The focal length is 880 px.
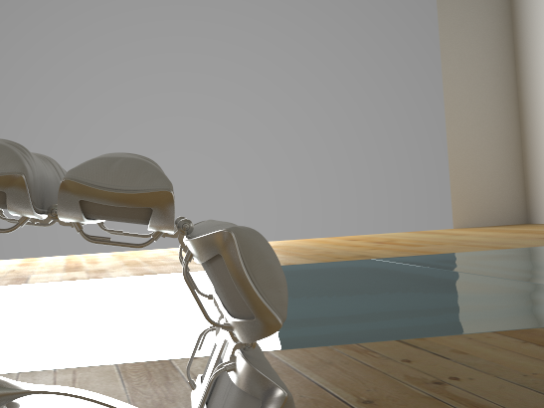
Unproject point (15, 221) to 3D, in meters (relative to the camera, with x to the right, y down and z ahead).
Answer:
(-0.40, 0.03, 1.33)

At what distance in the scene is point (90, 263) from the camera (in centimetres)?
556

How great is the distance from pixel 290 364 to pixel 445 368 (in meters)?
0.30

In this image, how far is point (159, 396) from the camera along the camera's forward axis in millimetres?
1528

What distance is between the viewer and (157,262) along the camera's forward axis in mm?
5276

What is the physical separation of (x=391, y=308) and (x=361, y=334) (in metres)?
0.46

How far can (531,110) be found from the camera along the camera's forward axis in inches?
293

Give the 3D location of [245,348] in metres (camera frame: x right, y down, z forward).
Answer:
(-0.03, 0.17, 1.07)

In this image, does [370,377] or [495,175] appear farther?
[495,175]

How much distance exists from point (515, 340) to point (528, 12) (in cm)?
595

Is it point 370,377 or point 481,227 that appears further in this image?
point 481,227

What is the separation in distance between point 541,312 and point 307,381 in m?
0.95

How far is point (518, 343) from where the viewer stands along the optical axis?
1892 mm

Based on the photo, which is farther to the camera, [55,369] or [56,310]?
[56,310]

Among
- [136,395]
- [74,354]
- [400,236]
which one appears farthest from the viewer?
[400,236]

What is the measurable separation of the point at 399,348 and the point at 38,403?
901mm

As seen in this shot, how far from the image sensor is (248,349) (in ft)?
3.52

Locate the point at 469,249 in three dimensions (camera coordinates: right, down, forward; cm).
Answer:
(105, 24, 486)

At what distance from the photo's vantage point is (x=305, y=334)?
2144 millimetres

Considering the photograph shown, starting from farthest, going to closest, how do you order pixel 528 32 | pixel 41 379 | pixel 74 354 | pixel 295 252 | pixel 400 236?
pixel 528 32 → pixel 400 236 → pixel 295 252 → pixel 74 354 → pixel 41 379

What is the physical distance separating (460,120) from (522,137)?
21.6 inches

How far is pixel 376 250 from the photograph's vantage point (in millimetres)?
5229

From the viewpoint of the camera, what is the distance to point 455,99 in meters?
7.49
